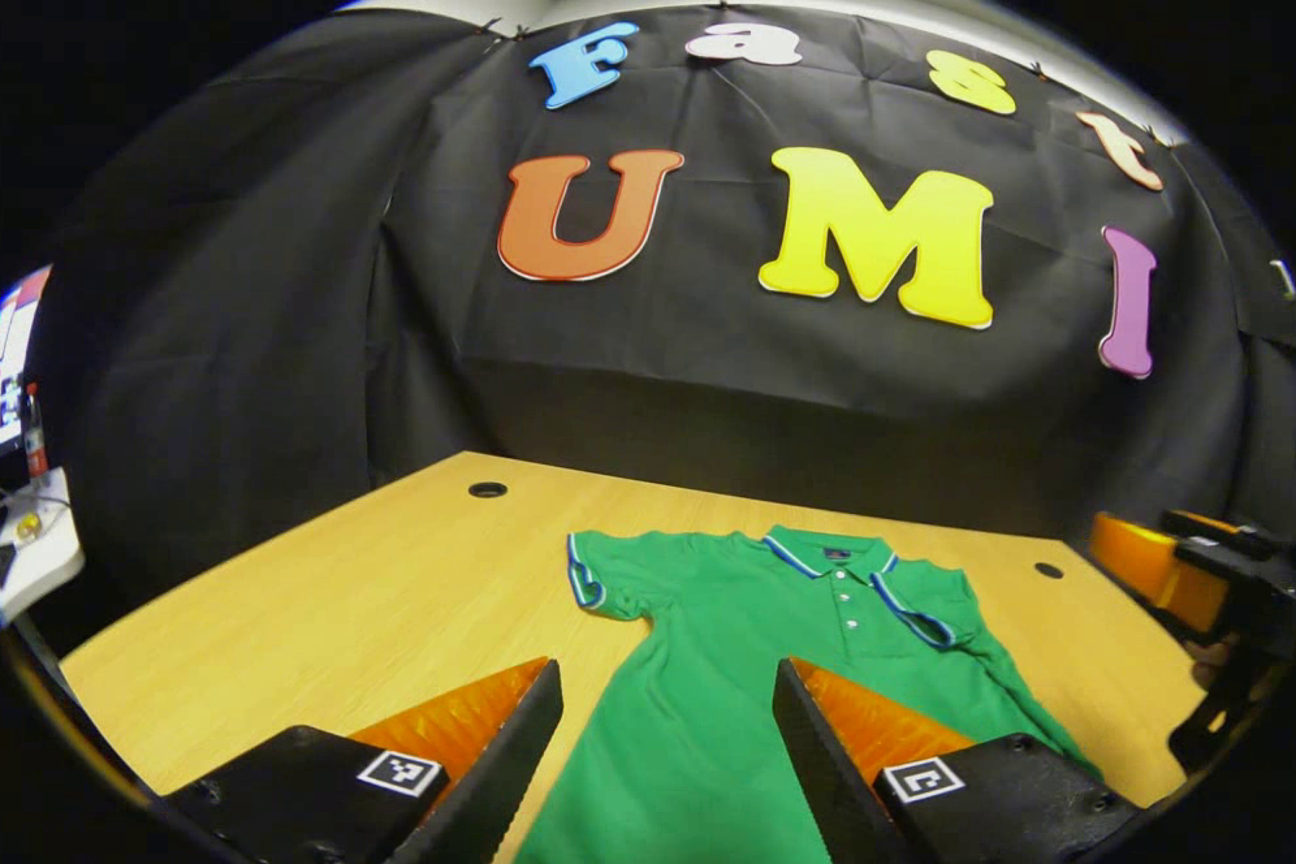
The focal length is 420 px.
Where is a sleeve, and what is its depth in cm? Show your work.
Pixel: (631, 570)
Endpoints: (569, 574), (684, 577)
Size in pixels = √((684 − 569)² + (577 − 574)²) = 115 px
Actual size ≈ 10.7 cm
Distance from the camera = focal length × actual size ÷ size in pixels = 420 × 10.7 ÷ 115 = 39.1 cm
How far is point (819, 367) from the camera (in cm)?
54.5
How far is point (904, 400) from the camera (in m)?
0.537
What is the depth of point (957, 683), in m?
0.244
